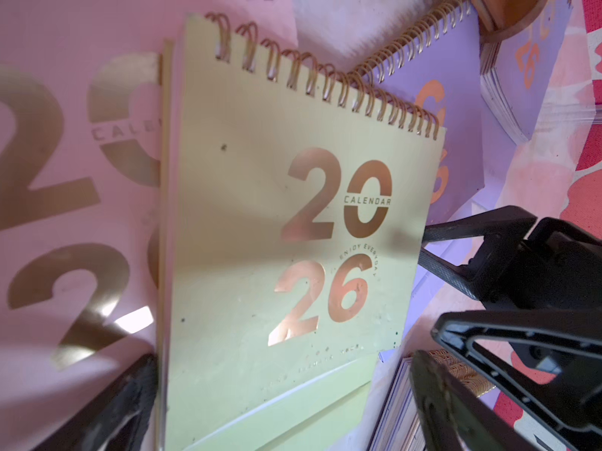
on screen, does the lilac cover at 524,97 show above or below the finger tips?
above
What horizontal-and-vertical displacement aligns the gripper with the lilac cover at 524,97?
right 235mm, then up 78mm
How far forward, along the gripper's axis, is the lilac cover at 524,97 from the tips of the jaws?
203mm
